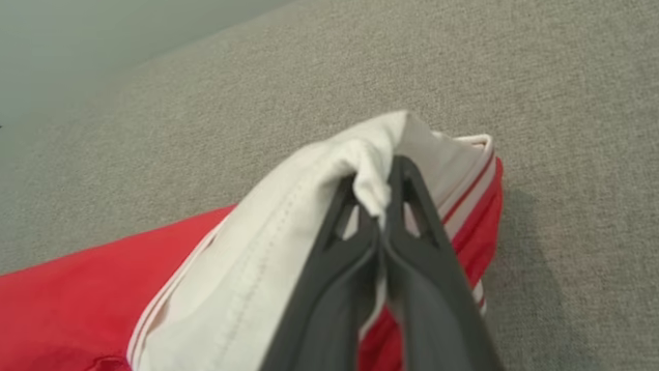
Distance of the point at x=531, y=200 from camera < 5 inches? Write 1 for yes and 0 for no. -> 0
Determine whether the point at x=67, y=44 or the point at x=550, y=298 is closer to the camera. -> the point at x=550, y=298
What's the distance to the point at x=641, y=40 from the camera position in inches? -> 8.2 inches
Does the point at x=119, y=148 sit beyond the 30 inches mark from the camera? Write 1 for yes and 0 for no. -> 0
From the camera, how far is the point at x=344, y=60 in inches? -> 12.0 inches
